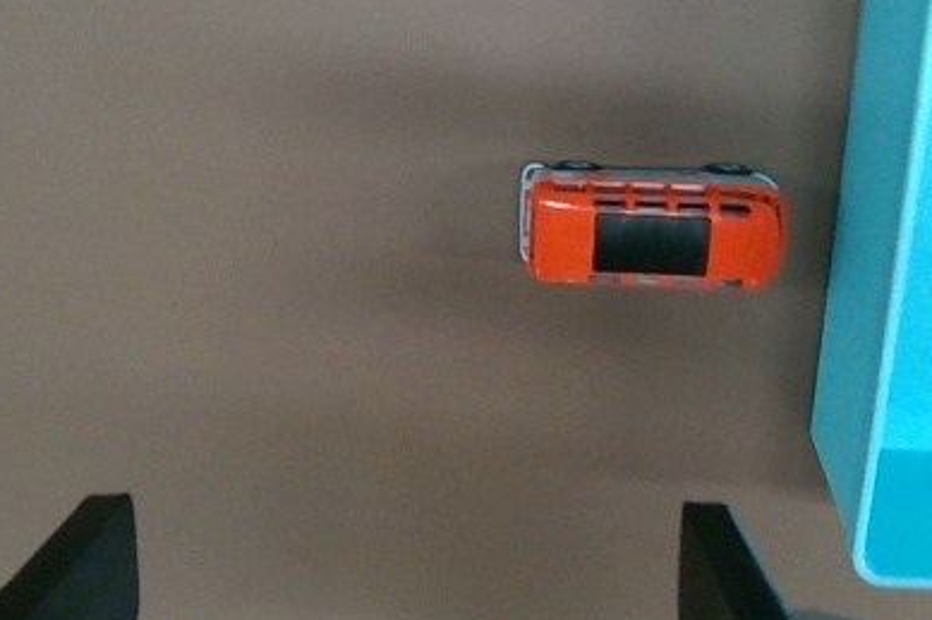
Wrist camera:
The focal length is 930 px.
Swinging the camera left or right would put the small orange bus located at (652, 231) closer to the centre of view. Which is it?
right
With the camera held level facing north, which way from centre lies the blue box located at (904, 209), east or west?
east
